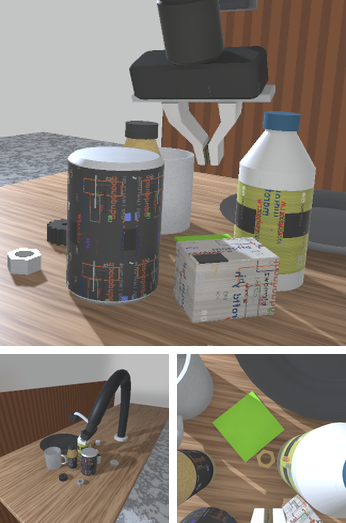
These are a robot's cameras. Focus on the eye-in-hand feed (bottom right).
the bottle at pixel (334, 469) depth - 3.9 inches.
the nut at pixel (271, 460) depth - 8.4 inches.
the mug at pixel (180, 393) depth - 6.2 inches.
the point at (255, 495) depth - 8.6 inches.
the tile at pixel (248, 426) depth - 8.7 inches.
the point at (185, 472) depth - 5.1 inches.
